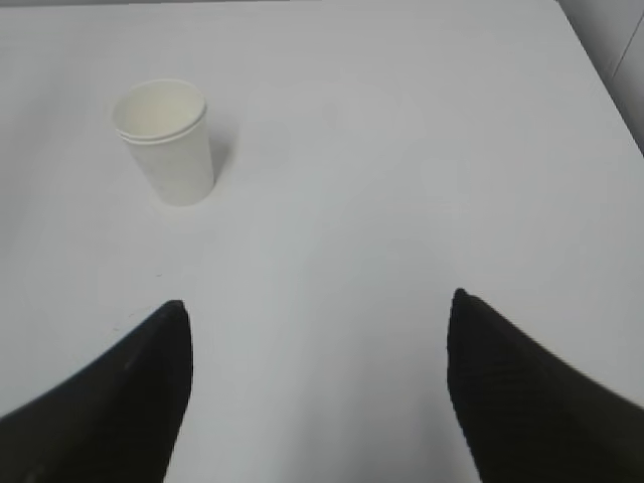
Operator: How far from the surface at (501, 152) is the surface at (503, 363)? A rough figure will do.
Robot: About 423 mm apart.
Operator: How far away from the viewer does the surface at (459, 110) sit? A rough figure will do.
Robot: Looks like 523 mm.
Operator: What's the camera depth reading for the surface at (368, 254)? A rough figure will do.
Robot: Somewhere near 408 mm.
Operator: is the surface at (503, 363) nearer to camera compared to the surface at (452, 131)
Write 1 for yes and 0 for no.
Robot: 1
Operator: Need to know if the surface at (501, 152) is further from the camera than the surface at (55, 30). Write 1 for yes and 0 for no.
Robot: 0
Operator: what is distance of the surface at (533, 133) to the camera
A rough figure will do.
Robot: Roughly 497 mm from the viewpoint.
